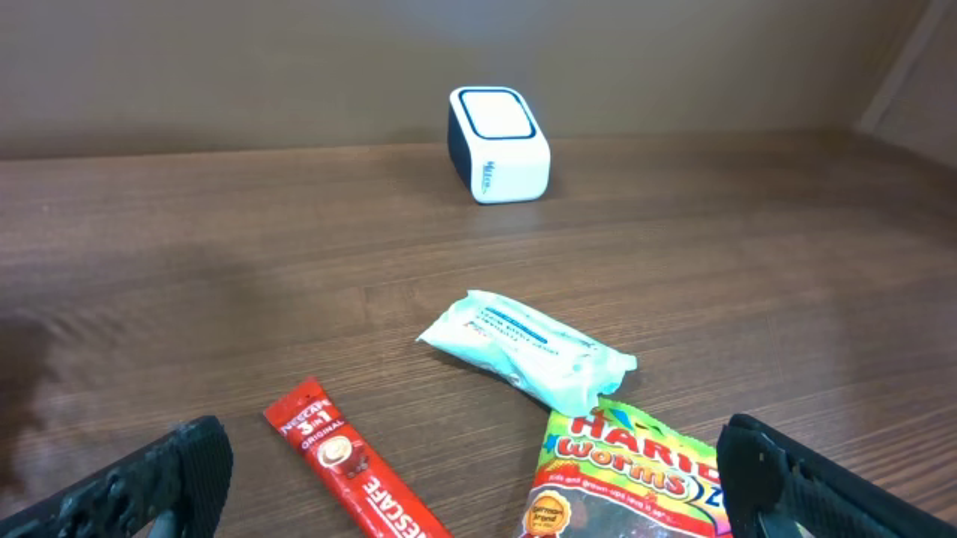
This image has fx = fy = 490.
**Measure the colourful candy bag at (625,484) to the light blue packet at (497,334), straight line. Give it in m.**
0.121 meters

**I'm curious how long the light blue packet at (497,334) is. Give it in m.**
0.120 meters

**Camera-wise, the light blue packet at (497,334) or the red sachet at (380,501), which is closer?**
the red sachet

